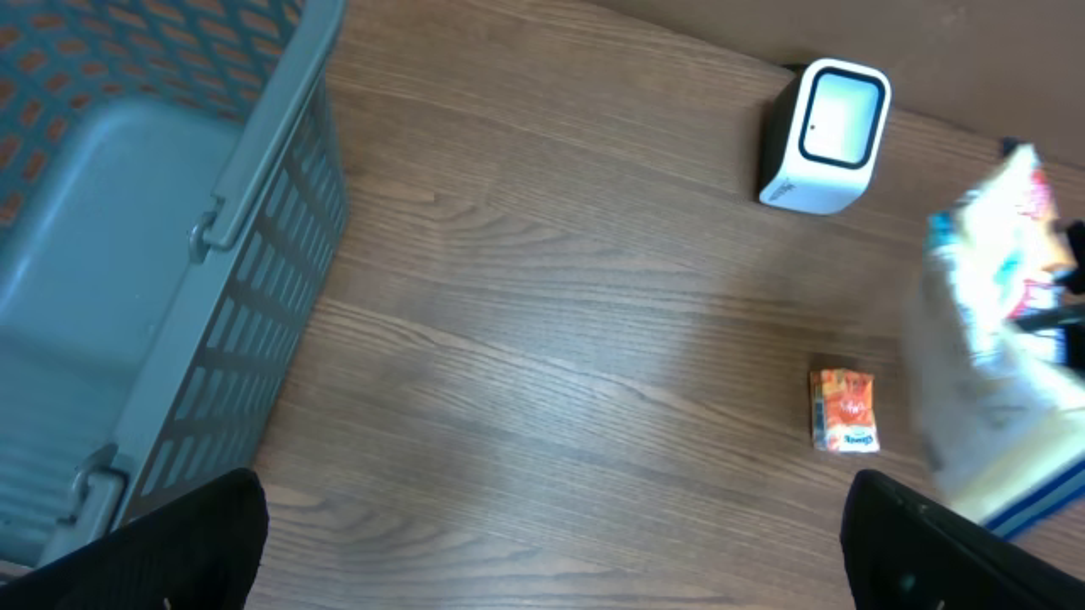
Input: in this photo, which way does the small orange packet have to slide to end up at the grey basket at (175,194): right or left?
Output: Left
Input: Which direction in the image, down or up, should the small orange packet be moved toward the grey basket at (175,194)?
Output: Up
Input: Is the small orange packet less wide than 3.9 inches? Return a boolean.
Output: True
